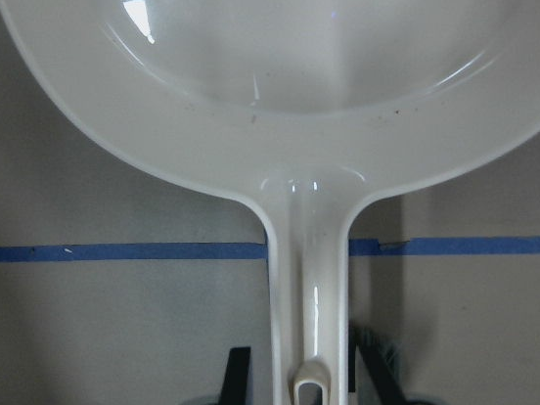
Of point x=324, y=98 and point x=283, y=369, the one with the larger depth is point x=324, y=98.
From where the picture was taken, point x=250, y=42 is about 21.1 cm away.
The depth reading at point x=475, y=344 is 24.9 cm.
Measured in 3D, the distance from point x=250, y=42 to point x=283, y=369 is 14.4 cm.
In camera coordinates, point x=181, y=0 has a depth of 20.5 cm.
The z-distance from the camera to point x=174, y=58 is 21.5 cm.
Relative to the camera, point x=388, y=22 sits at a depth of 20.1 cm.
